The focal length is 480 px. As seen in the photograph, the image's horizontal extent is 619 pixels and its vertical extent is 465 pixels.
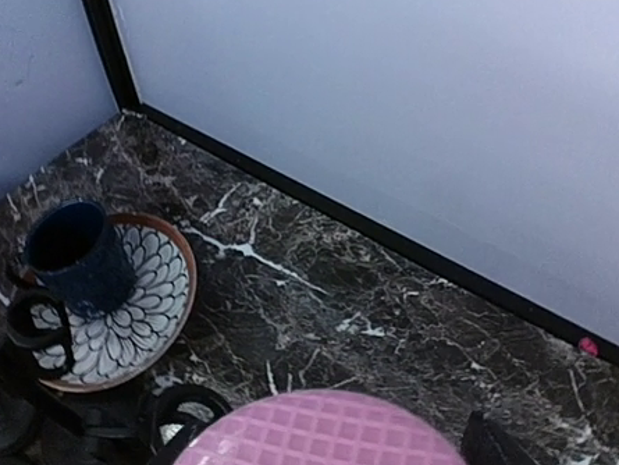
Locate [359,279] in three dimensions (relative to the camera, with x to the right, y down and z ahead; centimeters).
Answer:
(4.8, 4.5, 46.1)

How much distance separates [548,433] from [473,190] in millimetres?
222

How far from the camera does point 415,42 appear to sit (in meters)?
0.34

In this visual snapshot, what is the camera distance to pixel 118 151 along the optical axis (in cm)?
62.3

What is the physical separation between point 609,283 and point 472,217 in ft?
0.46

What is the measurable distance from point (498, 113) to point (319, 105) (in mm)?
189

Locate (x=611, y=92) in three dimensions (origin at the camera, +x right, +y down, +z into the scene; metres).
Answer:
(0.197, -0.090, 0.259)

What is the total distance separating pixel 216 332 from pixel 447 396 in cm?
21.5

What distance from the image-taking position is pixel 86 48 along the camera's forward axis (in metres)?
0.64

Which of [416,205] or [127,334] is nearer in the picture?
[127,334]

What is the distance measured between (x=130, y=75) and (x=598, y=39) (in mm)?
665

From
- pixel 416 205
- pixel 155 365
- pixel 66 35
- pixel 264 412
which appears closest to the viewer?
pixel 264 412

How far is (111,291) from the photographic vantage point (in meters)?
0.42

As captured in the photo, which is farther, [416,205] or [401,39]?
[416,205]

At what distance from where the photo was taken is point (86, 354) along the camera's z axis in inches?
16.25

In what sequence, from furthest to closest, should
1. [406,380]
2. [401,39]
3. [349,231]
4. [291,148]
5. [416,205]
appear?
[291,148], [349,231], [416,205], [406,380], [401,39]

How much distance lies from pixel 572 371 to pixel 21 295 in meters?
0.43

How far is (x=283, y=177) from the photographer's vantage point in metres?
0.58

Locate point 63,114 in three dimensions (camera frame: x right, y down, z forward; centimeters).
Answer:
(-38.6, -17.7, 66.1)

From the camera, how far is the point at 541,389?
1.202 ft

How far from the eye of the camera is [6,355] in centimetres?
23.8

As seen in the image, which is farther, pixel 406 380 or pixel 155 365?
pixel 155 365

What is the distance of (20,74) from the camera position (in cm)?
57.0
